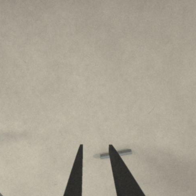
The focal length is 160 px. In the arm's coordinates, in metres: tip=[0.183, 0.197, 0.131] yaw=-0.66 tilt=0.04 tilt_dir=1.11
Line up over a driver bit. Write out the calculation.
Driver bit: at (120, 152)
Where the gripper would land: (93, 123)
Offset right in the image ≈ 0.038 m
Offset up in the image ≈ -0.041 m
Image right, in the arm's axes = (cos(yaw), sin(yaw)) = (cos(-0.66), sin(-0.66)) = (0.790, -0.613)
Image up, in the arm's axes = (-sin(yaw), cos(yaw)) = (0.613, 0.790)
Move = offset right × image right + offset up × image up = 0.038 × (0.790, -0.613) + (-0.041) × (0.613, 0.790) = (0.005, -0.056) m
Goal = tip + move = (0.183, 0.197) + (0.005, -0.056) = (0.188, 0.141) m
Distance to move = √(0.005² + (-0.056)²) = 0.056 m
Lined up to begin with (within 0.02 m)? 0.056 ≥ 0.02, so no
